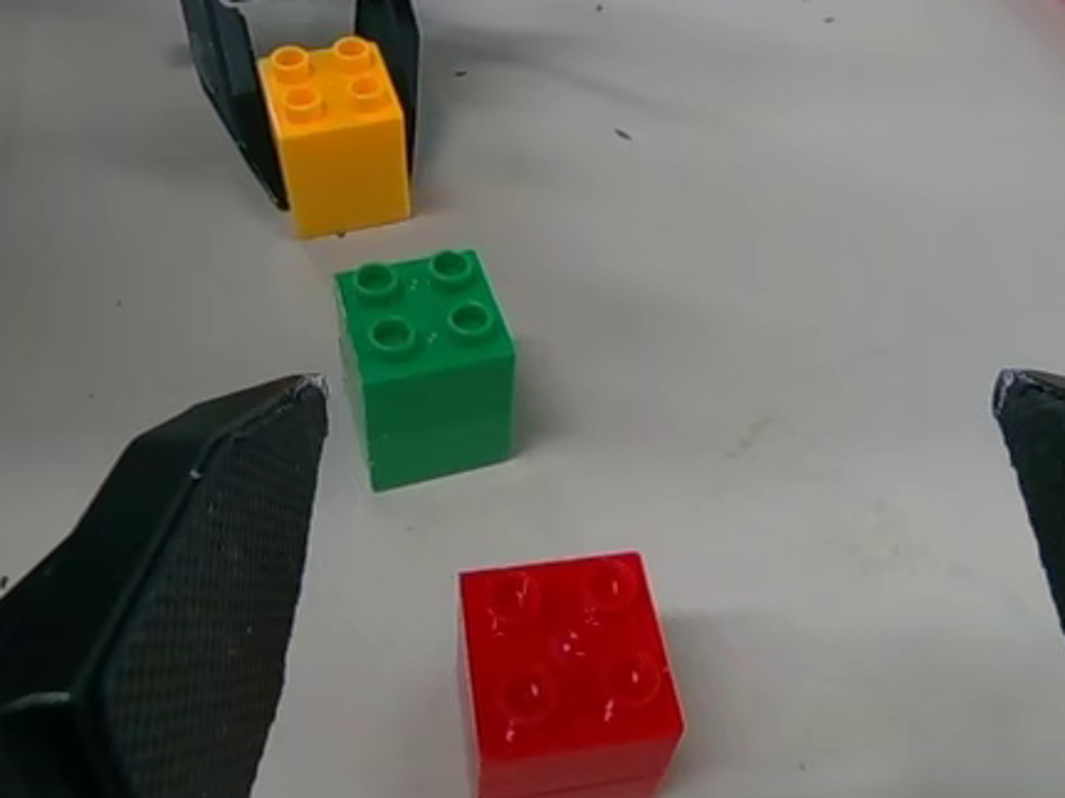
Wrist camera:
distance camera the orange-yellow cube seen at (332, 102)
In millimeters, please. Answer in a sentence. The orange-yellow cube seen at (332, 102) lies at roughly 241 millimeters from the camera.
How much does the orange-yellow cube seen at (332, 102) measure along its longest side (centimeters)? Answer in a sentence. The maximum extent of the orange-yellow cube seen at (332, 102) is roughly 4.6 centimeters.
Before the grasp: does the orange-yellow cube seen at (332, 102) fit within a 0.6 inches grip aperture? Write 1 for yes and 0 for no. 0
